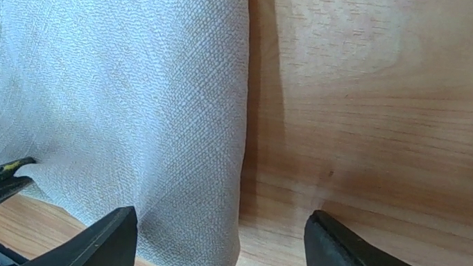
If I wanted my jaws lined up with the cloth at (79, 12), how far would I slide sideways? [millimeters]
Left 53 mm
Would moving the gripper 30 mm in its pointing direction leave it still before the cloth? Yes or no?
Yes
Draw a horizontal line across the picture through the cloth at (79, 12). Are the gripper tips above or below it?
Below
